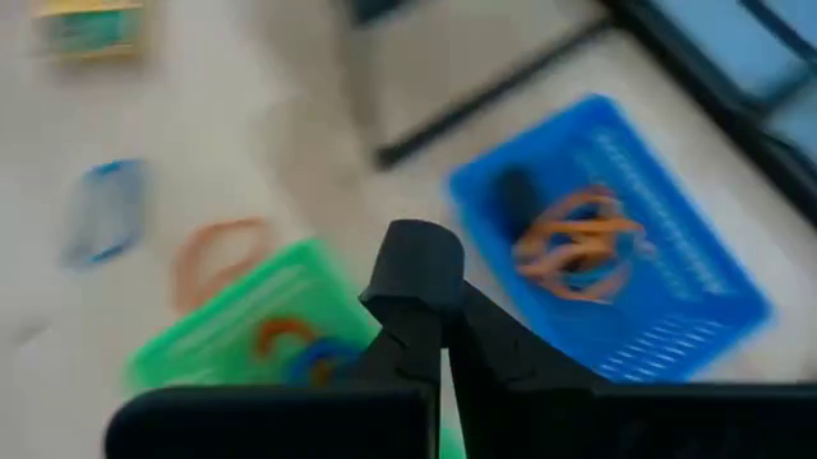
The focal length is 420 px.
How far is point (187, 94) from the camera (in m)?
0.300
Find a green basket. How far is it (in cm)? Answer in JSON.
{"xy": [199, 355], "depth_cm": 23.6}
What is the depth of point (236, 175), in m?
0.286
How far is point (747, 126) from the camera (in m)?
0.285
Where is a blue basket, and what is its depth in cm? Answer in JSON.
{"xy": [691, 305], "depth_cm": 25.2}
